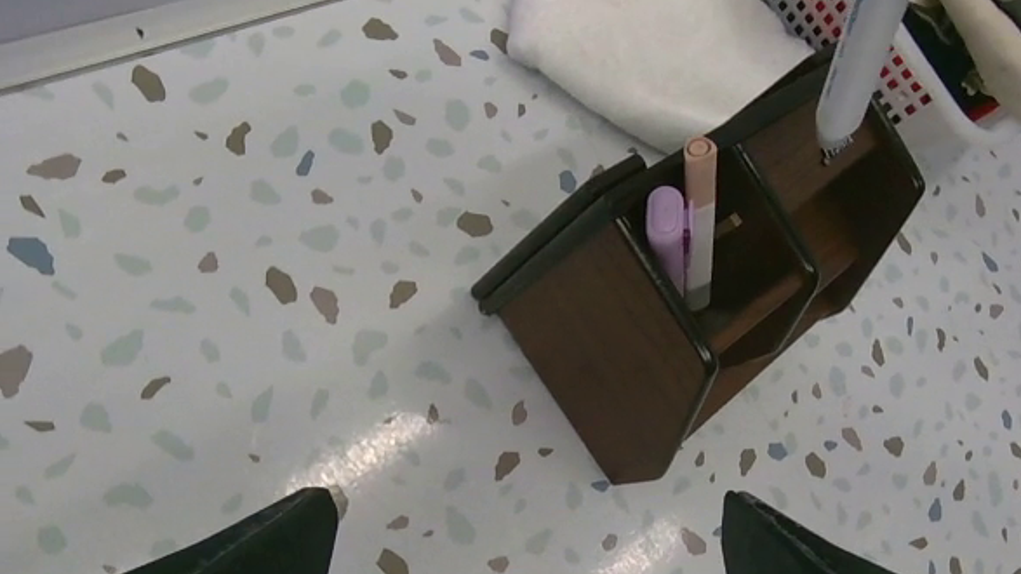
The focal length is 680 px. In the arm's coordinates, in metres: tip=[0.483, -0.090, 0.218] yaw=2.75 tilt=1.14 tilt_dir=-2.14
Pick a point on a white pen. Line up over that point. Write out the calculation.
White pen: pixel (860, 46)
Going straight down, the gripper lands at: (386, 539)
Offset right in the image ~ 0.077 m
Offset up in the image ~ 0.116 m
Image right, in the arm's axes = (cos(yaw), sin(yaw)) = (cos(2.75), sin(2.75)) = (-0.924, 0.382)
Image up, in the arm's axes = (-sin(yaw), cos(yaw)) = (-0.382, -0.924)
Move = offset right * image right + offset up * image up = 0.077 * (-0.924, 0.382) + 0.116 * (-0.382, -0.924) = (-0.115, -0.078) m
Target = tip + move = (0.483, -0.090) + (-0.115, -0.078) = (0.368, -0.168) m
Distance to move = sqrt((-0.115)**2 + (-0.078)**2) = 0.139 m
Lined up already (within 0.02 m)? 0.139 >= 0.02, so no
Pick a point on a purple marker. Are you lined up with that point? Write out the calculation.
Purple marker: pixel (665, 232)
Going straight down, the gripper lands at: (386, 539)
Offset right in the image ~ 0.073 m
Offset up in the image ~ 0.107 m
Image right, in the arm's axes = (cos(yaw), sin(yaw)) = (cos(2.75), sin(2.75)) = (-0.924, 0.382)
Image up, in the arm's axes = (-sin(yaw), cos(yaw)) = (-0.382, -0.924)
Move = offset right * image right + offset up * image up = 0.073 * (-0.924, 0.382) + 0.107 * (-0.382, -0.924) = (-0.108, -0.071) m
Target = tip + move = (0.483, -0.090) + (-0.108, -0.071) = (0.375, -0.161) m
Distance to move = sqrt((-0.108)**2 + (-0.071)**2) = 0.129 m
Lined up (within 0.02 m)? 0.129 >= 0.02, so no
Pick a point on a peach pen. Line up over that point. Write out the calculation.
Peach pen: pixel (698, 202)
Going straight down, the gripper lands at: (386, 539)
Offset right in the image ~ 0.091 m
Offset up in the image ~ 0.126 m
Image right, in the arm's axes = (cos(yaw), sin(yaw)) = (cos(2.75), sin(2.75)) = (-0.924, 0.382)
Image up, in the arm's axes = (-sin(yaw), cos(yaw)) = (-0.382, -0.924)
Move = offset right * image right + offset up * image up = 0.091 * (-0.924, 0.382) + 0.126 * (-0.382, -0.924) = (-0.132, -0.082) m
Target = tip + move = (0.483, -0.090) + (-0.132, -0.082) = (0.351, -0.172) m
Distance to move = sqrt((-0.132)**2 + (-0.082)**2) = 0.155 m
Lined up already (within 0.02 m)? 0.155 >= 0.02, so no
